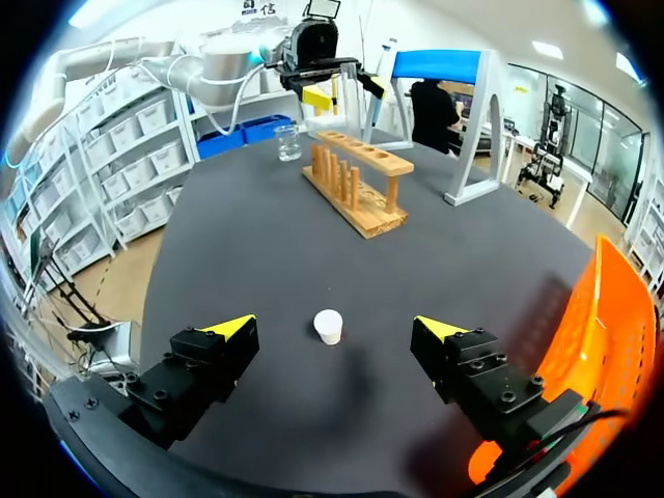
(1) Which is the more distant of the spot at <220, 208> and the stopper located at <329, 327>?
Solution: the spot at <220, 208>
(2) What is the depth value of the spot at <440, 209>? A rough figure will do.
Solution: 308 millimeters
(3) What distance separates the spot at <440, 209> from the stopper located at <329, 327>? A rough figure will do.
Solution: 254 millimeters
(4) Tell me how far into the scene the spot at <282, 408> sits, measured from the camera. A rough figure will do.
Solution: 125 millimeters
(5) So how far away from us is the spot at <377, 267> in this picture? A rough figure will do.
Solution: 230 millimeters
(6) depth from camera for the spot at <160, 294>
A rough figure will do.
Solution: 209 millimeters
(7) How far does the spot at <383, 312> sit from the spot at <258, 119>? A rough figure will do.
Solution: 2448 millimeters
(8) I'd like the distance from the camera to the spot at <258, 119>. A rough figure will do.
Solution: 2001 millimeters
